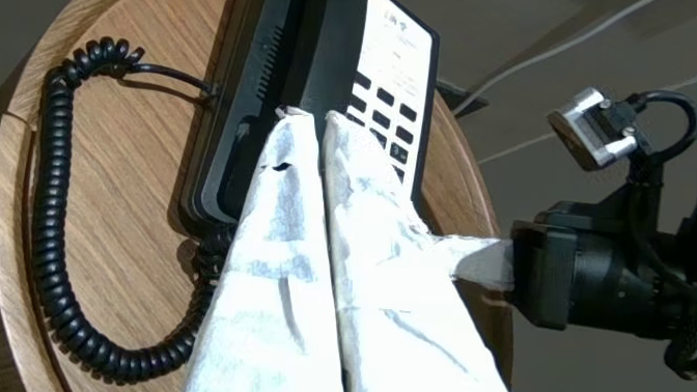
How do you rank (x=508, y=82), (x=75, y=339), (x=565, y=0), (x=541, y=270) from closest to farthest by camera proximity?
(x=75, y=339) → (x=541, y=270) → (x=565, y=0) → (x=508, y=82)

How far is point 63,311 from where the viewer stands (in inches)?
11.84

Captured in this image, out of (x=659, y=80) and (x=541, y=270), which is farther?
(x=659, y=80)

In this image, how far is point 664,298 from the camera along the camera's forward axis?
37.8cm

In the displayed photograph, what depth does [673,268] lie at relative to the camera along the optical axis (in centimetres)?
38.0

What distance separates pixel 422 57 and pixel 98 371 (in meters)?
0.314

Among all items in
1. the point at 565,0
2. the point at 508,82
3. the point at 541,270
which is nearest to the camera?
the point at 541,270

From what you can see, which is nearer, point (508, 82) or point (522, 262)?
point (522, 262)

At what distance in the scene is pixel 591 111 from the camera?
38.1cm

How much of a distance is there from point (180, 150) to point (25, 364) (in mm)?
153

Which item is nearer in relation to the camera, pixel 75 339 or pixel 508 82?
pixel 75 339

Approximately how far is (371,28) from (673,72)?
2.326 ft

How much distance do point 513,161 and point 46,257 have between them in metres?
1.071

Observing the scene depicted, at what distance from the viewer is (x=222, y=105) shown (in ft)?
1.238

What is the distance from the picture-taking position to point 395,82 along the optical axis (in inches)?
18.52

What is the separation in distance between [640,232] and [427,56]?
195 mm

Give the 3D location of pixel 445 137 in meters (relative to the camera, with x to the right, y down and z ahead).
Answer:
(0.079, -0.049, 0.577)

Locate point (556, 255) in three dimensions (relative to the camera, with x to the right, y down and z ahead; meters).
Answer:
(0.108, 0.031, 0.375)

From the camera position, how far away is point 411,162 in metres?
0.463

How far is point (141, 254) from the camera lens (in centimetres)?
35.2

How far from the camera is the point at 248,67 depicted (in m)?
0.384

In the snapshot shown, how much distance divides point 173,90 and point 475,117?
750mm

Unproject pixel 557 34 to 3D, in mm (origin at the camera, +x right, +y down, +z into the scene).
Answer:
(254, -199, 864)
